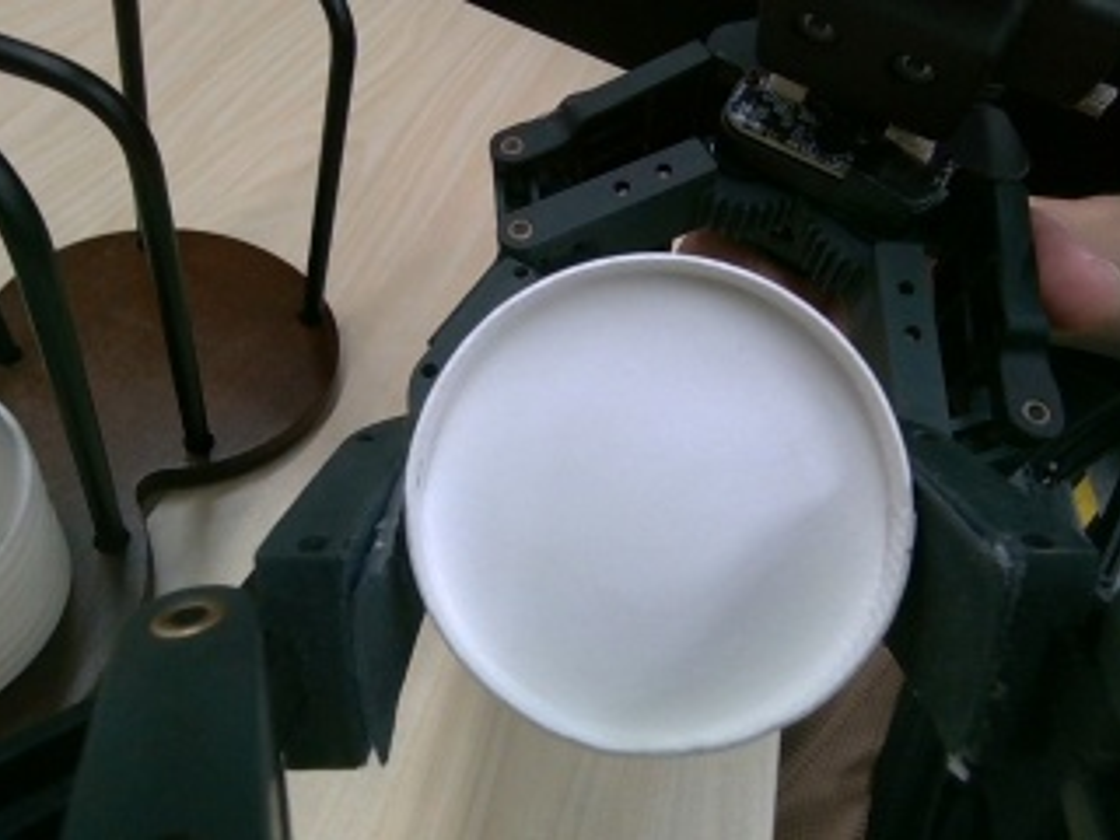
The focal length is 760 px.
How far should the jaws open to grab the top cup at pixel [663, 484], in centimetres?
5.3

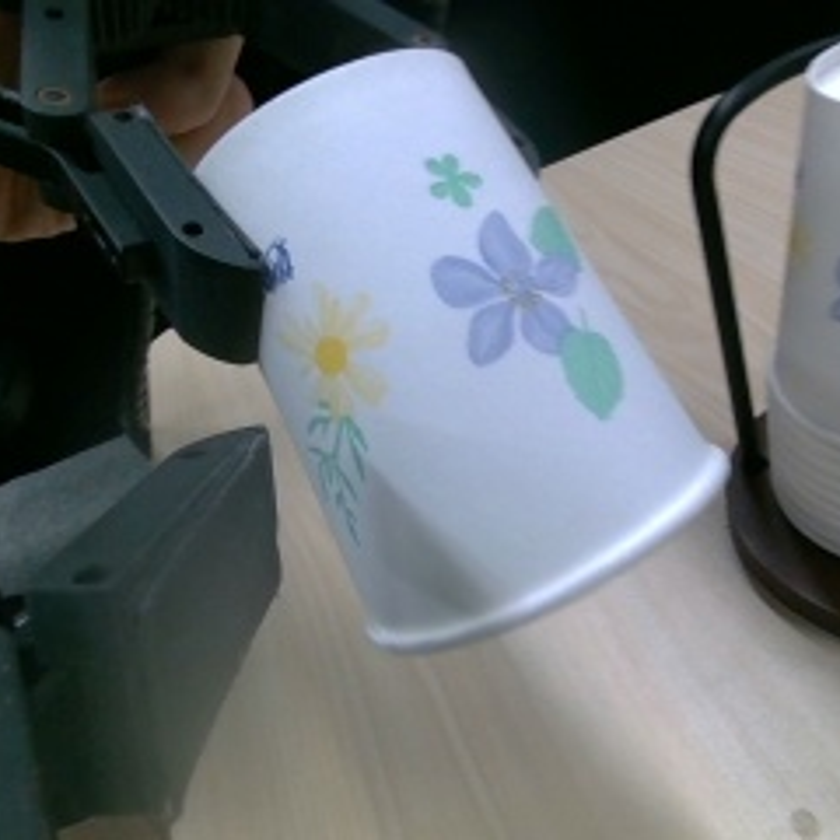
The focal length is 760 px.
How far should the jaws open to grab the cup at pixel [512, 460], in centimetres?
5.4

